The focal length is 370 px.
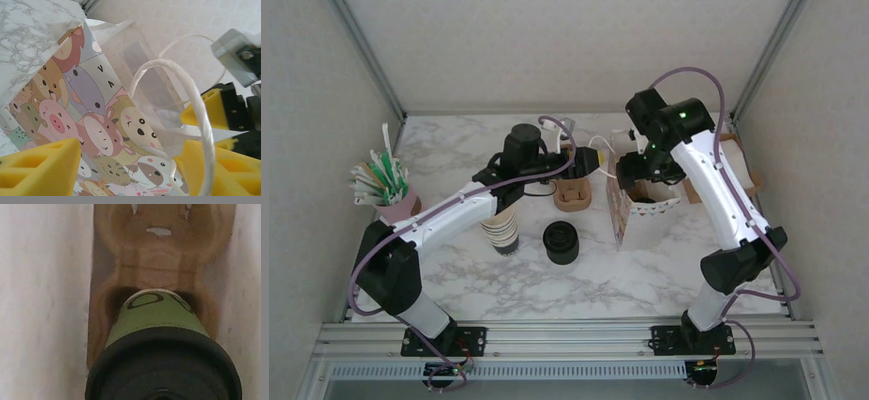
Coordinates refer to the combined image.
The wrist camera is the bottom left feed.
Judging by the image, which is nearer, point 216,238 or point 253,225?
point 253,225

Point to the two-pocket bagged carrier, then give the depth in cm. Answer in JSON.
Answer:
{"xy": [164, 205], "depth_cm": 33.2}

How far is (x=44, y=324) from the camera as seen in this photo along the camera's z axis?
176 mm

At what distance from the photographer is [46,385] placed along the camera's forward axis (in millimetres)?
178

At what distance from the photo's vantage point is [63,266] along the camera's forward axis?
8.49 inches

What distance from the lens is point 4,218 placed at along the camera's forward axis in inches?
4.90

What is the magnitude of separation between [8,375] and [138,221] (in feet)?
0.76

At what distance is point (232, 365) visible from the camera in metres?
0.20

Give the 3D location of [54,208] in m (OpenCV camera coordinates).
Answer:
(-0.037, -0.046, 0.191)

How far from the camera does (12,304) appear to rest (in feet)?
0.43

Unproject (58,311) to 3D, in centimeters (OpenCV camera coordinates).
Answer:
(-3.9, 0.5, 20.3)

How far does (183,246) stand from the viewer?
31.7cm

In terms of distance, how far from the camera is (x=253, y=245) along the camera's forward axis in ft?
0.80

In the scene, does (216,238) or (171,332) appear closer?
(171,332)

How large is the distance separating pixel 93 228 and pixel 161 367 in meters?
0.14

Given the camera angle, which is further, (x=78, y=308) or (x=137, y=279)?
(x=137, y=279)

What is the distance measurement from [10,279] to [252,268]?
6.41 inches

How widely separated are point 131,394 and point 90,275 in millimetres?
125
